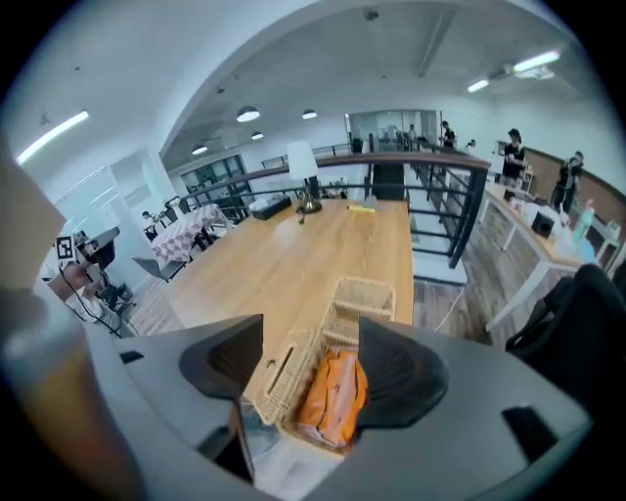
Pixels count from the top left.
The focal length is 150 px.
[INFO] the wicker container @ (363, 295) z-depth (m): 0.33
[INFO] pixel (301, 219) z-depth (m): 0.78
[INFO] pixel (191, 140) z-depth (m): 3.59
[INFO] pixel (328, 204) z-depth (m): 0.90
